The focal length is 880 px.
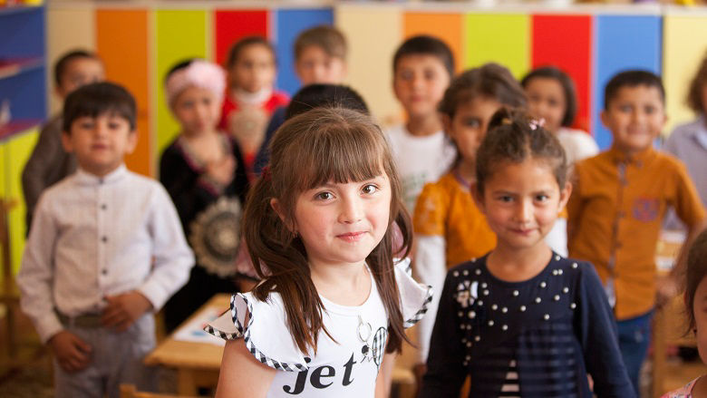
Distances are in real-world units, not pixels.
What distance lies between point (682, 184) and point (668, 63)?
3.12 meters

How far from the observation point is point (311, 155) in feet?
4.73

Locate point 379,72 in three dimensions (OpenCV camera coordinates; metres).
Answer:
(0.16, -0.79, 5.47)

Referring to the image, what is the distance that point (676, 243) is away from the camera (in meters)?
3.18

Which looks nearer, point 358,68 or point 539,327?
point 539,327

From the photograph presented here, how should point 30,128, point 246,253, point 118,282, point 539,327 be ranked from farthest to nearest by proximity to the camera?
point 30,128 → point 118,282 → point 246,253 → point 539,327

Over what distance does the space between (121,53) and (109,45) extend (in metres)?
0.11

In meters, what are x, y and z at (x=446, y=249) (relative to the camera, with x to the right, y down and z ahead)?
(0.23, 0.13, 2.21)

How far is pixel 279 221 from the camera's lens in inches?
61.2

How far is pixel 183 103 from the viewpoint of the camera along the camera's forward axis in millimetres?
3402

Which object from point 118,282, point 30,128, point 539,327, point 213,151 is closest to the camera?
point 539,327

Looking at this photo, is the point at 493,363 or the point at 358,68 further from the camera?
the point at 358,68

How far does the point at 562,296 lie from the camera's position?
169 cm

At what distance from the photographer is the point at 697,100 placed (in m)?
3.34

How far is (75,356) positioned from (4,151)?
2726mm

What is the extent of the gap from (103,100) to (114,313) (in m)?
0.60

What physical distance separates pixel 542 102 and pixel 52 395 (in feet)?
7.55

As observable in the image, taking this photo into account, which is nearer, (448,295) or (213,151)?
(448,295)

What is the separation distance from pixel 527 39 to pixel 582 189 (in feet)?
9.97

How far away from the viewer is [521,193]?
172cm

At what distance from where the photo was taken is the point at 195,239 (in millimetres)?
3320

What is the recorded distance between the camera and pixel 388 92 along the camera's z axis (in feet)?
18.0

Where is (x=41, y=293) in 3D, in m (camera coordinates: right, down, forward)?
(-0.84, 0.25, 2.38)
